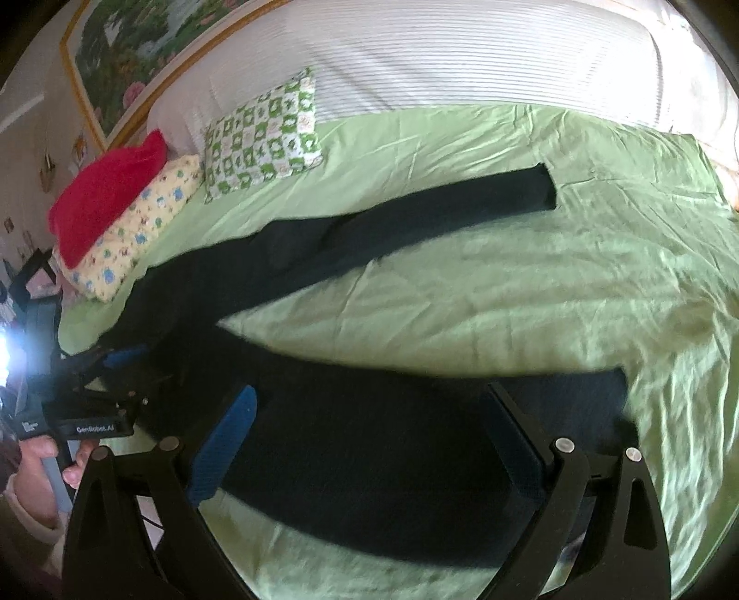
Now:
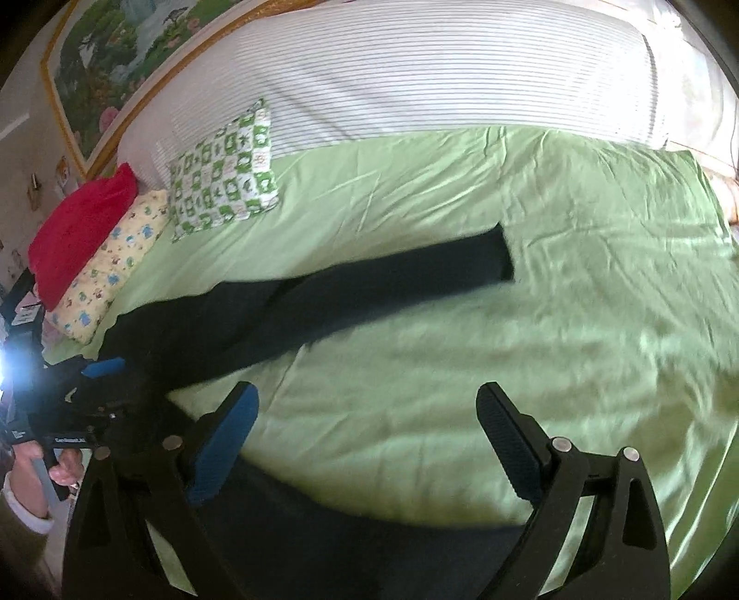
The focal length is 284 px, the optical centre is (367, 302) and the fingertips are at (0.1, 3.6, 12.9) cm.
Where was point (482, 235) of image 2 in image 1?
[528, 169]
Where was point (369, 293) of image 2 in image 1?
[435, 212]
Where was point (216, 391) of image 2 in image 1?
[272, 313]
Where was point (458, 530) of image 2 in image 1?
[550, 375]
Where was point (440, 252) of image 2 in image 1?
[496, 182]
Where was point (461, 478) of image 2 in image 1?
[547, 342]
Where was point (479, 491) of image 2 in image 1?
[566, 351]
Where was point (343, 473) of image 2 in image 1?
[435, 349]
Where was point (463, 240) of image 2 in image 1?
[513, 172]
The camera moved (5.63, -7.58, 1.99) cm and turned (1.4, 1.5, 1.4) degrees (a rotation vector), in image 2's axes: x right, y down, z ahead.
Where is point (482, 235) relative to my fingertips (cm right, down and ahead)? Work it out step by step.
Match in image 1: (528, 169)
Lens distortion: too large to triangulate
Depth ≈ 21.1 cm
Right of the camera ≈ 9.3 cm
Down from the camera ≈ -5.4 cm
From the fingertips = (right, down, depth) - fingertips = (9.3, -5.4, 21.1) - (0.1, 3.6, 12.9) = (9.2, -9.0, 8.2) cm
Would closing now pinch that exact spot? no
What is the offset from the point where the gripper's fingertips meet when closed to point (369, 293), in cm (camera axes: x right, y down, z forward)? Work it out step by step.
Match in image 1: (435, 212)
Lens distortion: too large to triangulate
Depth ≈ 24.6 cm
Right of the camera = (x - centre x) × depth / focal length = (369 - 367) × 24.6 / 284 = 0.2 cm
Down from the camera = (y - centre y) × depth / focal length = (293 - 302) × 24.6 / 284 = -0.8 cm
From the fingertips = (right, down, depth) - fingertips = (0.2, -0.8, 24.6) - (0.1, 3.6, 12.9) = (0.1, -4.4, 11.7) cm
Would closing now pinch that exact spot? no
